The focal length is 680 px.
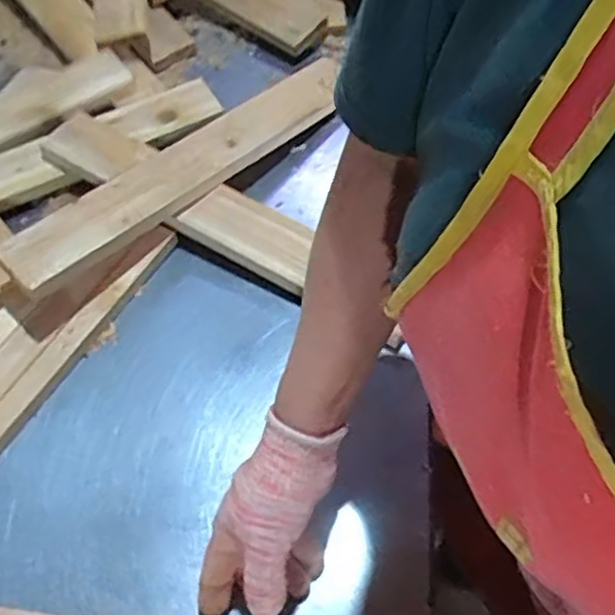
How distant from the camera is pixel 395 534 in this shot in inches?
22.67

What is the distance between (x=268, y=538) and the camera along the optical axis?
0.47 metres

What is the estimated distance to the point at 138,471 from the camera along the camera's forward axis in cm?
62.3

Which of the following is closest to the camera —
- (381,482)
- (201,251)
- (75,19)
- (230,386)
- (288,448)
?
(288,448)

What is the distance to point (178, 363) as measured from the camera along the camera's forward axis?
0.69m

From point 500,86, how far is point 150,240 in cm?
53.2

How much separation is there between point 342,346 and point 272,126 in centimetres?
42.1

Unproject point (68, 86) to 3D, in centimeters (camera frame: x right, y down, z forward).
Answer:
(-31.0, -28.6, 88.2)

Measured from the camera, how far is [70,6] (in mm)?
1148

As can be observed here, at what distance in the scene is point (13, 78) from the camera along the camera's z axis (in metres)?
0.96

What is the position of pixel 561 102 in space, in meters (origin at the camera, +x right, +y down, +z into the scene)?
(0.084, -0.068, 0.227)

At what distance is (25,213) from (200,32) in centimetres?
38.0

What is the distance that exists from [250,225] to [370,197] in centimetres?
34.8

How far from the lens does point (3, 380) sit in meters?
0.67

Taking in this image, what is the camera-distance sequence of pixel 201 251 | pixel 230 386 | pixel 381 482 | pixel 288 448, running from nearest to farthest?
1. pixel 288 448
2. pixel 381 482
3. pixel 230 386
4. pixel 201 251

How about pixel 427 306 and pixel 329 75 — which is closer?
pixel 427 306

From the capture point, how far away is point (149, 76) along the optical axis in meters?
0.92

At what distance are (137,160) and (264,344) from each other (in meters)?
0.27

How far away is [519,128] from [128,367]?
1.749 feet

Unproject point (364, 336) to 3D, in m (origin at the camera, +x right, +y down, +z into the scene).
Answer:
(0.041, 0.021, 0.483)

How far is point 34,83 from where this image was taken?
0.92 metres

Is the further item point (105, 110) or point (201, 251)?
point (105, 110)

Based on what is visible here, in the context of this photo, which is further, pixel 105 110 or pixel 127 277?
pixel 105 110
